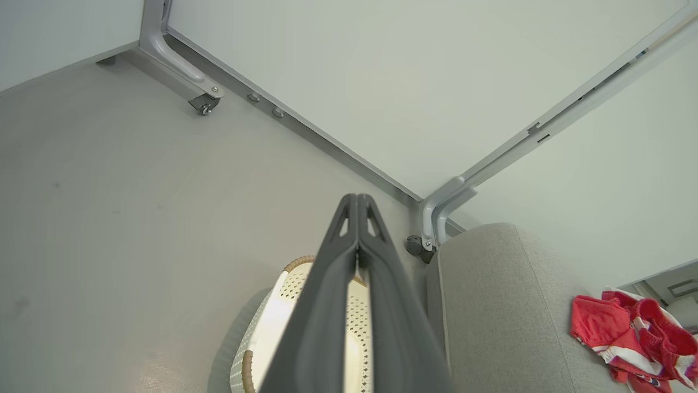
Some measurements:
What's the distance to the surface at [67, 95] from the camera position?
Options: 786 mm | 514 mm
514 mm
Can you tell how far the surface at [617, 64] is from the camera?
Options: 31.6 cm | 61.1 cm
61.1 cm
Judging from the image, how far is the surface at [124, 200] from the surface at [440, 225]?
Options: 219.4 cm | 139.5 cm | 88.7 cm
88.7 cm
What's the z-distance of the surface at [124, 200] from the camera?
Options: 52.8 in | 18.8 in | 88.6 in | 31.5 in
18.8 in
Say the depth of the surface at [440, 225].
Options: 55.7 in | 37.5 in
37.5 in
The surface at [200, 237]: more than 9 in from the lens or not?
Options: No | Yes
Yes
